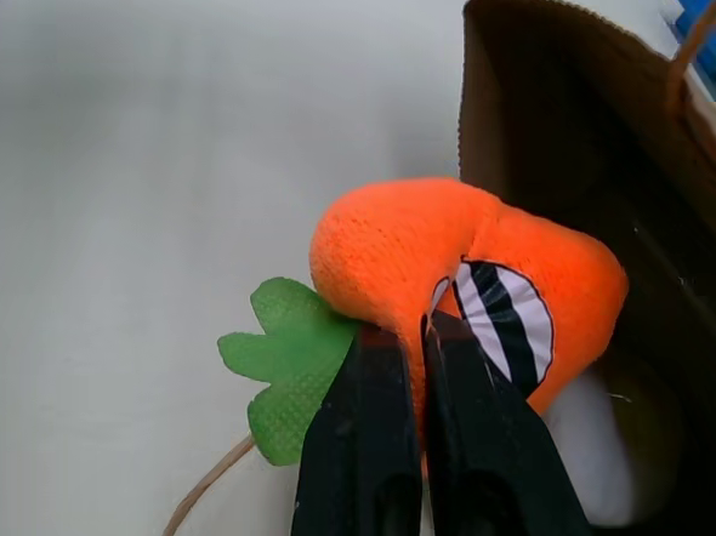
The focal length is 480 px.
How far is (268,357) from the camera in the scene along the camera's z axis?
10.8 cm

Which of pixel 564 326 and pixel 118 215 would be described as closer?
pixel 564 326

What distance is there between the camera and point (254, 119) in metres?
0.24

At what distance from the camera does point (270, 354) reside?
10.8 centimetres

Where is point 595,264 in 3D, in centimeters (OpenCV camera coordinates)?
(6.2, -0.1, 12.5)

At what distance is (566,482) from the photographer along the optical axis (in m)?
0.06

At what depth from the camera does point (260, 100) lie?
0.810ft

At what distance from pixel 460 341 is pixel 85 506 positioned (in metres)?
0.13

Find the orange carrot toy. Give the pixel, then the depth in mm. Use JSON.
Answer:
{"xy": [464, 271], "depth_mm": 109}

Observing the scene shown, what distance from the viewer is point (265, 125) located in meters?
0.24

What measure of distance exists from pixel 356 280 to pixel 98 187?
154 millimetres

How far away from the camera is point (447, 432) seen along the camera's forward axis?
0.06 meters

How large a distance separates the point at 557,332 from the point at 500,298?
0.02 meters

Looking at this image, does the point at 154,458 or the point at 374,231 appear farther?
the point at 154,458

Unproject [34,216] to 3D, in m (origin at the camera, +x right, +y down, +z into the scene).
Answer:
(-0.125, -0.020, 0.184)

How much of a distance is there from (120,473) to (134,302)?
0.06 metres

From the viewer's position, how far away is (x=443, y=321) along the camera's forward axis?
0.288ft

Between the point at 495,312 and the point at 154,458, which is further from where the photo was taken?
the point at 154,458
